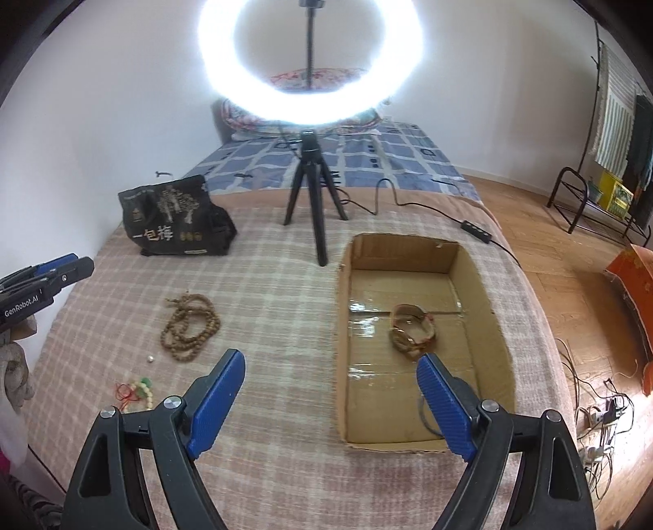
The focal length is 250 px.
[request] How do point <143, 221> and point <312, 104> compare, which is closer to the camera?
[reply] Point <312, 104>, I think.
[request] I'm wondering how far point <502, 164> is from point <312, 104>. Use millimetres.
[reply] It comes to 1781mm.
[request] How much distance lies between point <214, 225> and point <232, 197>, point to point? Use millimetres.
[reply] That's roughly 228mm.
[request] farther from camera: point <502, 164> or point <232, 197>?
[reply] I'd go with point <502, 164>.
